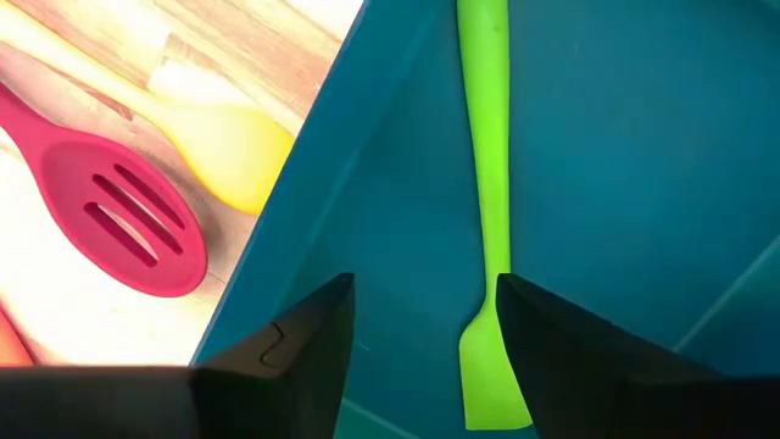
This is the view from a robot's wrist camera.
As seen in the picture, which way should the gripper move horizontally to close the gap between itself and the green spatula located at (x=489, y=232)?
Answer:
right
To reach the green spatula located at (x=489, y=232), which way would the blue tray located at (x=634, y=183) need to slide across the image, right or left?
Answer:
left
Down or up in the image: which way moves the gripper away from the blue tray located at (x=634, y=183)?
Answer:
down
